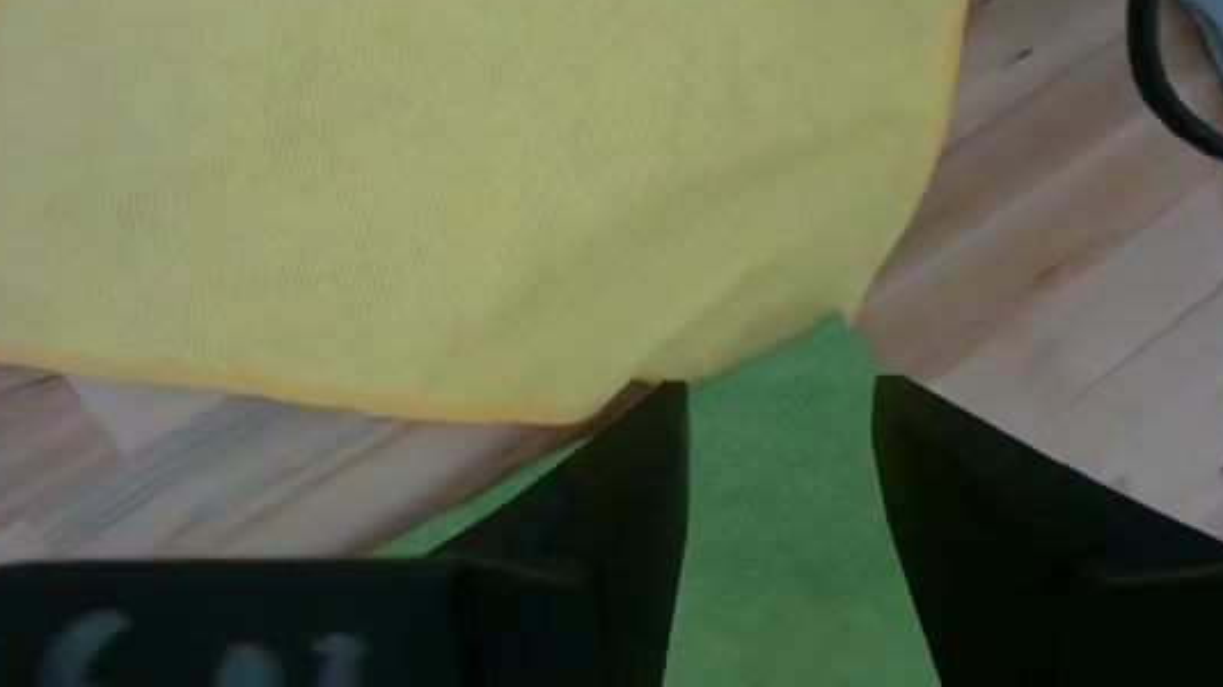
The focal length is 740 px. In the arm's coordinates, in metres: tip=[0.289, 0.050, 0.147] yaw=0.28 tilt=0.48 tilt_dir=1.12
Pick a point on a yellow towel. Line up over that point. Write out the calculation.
Yellow towel: pixel (456, 136)
Going straight down, the gripper lands at: (596, 340)
Offset right in the image ≈ -0.045 m
Offset up in the image ≈ 0.068 m
Image right, in the arm's axes = (cos(yaw), sin(yaw)) = (cos(0.28), sin(0.28)) = (0.961, 0.276)
Image up, in the arm's axes = (-sin(yaw), cos(yaw)) = (-0.276, 0.961)
Move = offset right × image right + offset up × image up = -0.045 × (0.961, 0.276) + 0.068 × (-0.276, 0.961) = (-0.062, 0.053) m
Goal = tip + move = (0.289, 0.050) + (-0.062, 0.053) = (0.227, 0.103) m
Distance to move = √((-0.062)² + 0.053²) = 0.082 m
Lined up already (within 0.02 m)? 0.082 ≥ 0.02, so no
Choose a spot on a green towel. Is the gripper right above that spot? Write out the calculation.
Green towel: pixel (798, 617)
Going straight down, the gripper lands at: (596, 340)
Offset right in the image ≈ 0.075 m
Offset up in the image ≈ -0.106 m
Image right, in the arm's axes = (cos(yaw), sin(yaw)) = (cos(0.28), sin(0.28)) = (0.961, 0.276)
Image up, in the arm's axes = (-sin(yaw), cos(yaw)) = (-0.276, 0.961)
Move = offset right × image right + offset up × image up = 0.075 × (0.961, 0.276) + (-0.106) × (-0.276, 0.961) = (0.101, -0.081) m
Goal = tip + move = (0.289, 0.050) + (0.101, -0.081) = (0.390, -0.031) m
Distance to move = √(0.101² + (-0.081)²) = 0.129 m
Lined up (within 0.02 m)? 0.129 ≥ 0.02, so no
